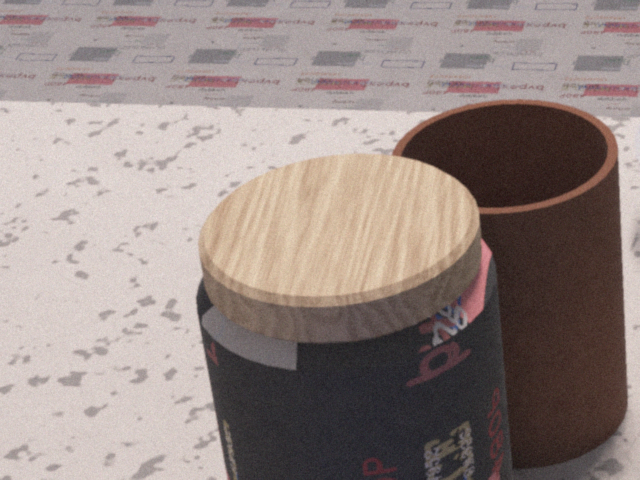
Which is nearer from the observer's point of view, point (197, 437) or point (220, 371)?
point (220, 371)

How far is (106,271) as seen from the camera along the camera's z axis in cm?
73.3

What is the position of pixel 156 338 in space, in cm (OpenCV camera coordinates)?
(-5.9, 3.5, 69.1)

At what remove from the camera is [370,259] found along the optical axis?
0.506m

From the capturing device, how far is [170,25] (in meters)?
2.671

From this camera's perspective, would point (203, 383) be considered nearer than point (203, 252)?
No

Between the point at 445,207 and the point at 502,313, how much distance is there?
6.2 centimetres

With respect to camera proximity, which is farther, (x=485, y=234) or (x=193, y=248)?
(x=193, y=248)

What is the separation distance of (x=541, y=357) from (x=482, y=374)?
62 mm

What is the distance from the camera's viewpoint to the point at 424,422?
51.4 centimetres

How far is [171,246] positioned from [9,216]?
7.7 centimetres

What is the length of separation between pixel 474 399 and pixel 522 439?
8.0cm

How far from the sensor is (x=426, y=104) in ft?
7.835

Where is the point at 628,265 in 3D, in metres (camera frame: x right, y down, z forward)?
(0.112, 0.009, 0.695)

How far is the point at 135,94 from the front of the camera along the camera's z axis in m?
2.504

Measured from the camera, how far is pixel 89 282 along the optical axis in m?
0.728

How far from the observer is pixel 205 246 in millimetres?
522

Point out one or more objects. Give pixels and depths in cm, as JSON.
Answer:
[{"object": "jar", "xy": [353, 325], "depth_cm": 49.7}]
